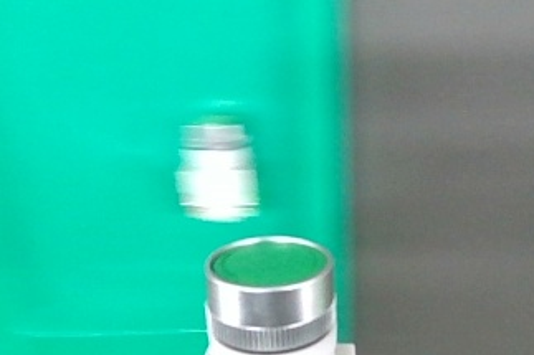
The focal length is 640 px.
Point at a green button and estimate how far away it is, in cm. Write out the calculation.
Pixel: (263, 265)
Endpoints: (214, 263), (328, 263)
Size in pixels = 328 - 214 = 114 px
True size ~ 2.8 cm
Depth = focal length * true size / size in pixels = 640 * 2.8 / 114 = 15.7 cm
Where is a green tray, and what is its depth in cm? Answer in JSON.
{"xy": [58, 9], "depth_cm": 37.7}
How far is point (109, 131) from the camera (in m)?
0.41
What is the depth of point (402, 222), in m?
0.44
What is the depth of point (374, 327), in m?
0.47
